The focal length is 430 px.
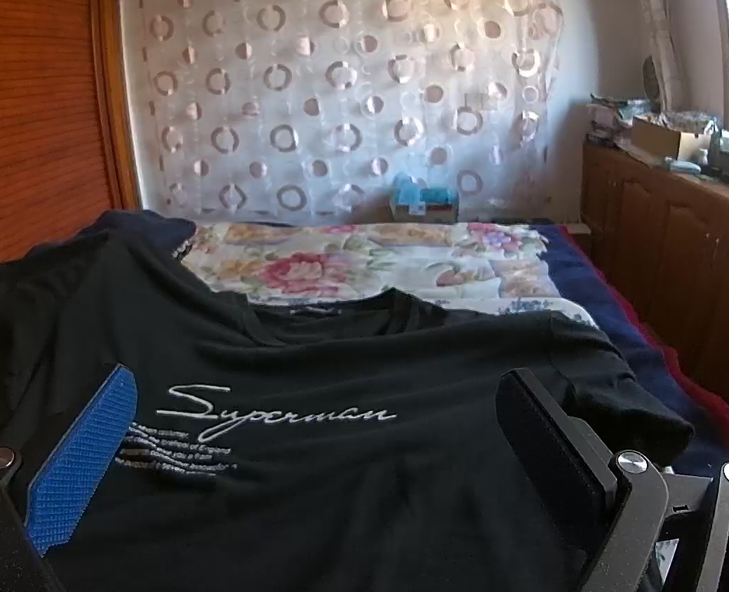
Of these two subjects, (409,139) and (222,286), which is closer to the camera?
(222,286)

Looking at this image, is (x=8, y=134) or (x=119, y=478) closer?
(x=119, y=478)

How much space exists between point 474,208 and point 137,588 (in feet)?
7.11

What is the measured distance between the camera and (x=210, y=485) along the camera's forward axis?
0.850ft

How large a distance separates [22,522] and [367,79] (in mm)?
2149

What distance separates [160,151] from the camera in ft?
6.87

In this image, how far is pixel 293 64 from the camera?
1.88 m

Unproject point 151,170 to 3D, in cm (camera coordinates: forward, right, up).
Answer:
(214.7, -119.4, 68.6)

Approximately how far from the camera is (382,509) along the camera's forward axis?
0.818 feet

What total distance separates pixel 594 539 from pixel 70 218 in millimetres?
1364

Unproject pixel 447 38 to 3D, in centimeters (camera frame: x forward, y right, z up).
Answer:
(178.3, 42.8, 121.1)

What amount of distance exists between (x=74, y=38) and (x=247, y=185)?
1.29 metres

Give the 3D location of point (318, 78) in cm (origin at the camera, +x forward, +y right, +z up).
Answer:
(191.1, -20.7, 105.1)

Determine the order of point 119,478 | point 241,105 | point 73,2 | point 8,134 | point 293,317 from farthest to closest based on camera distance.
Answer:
1. point 241,105
2. point 73,2
3. point 8,134
4. point 293,317
5. point 119,478

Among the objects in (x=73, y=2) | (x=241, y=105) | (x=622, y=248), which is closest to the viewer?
(x=73, y=2)

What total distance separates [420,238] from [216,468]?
4.026 feet

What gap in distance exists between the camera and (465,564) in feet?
0.68

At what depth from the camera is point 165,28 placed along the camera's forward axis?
177.8 cm

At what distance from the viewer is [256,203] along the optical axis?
2.21 m

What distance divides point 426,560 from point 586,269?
3.765ft

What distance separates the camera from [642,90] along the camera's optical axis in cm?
180.0

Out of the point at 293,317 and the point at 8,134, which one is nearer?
the point at 293,317

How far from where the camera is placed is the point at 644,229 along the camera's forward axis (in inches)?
58.84
